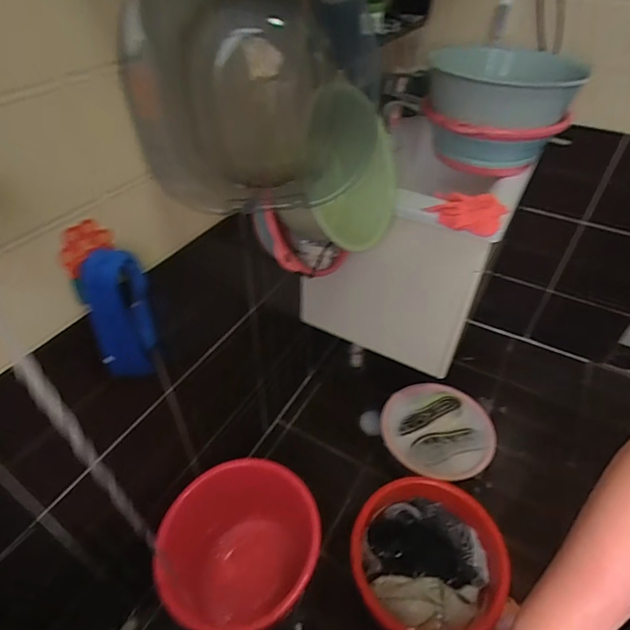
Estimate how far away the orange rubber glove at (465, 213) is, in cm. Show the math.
Edges: (425, 207), (501, 227)
Real size ≈ 17.2 cm
Size in the image = √((501 - 425)² + (227 - 207)²) = 79 px
Focal length ≈ 430 px
Distance = focal length · real size / size in the image = 430 · 17.2 / 79 = 93.6 cm
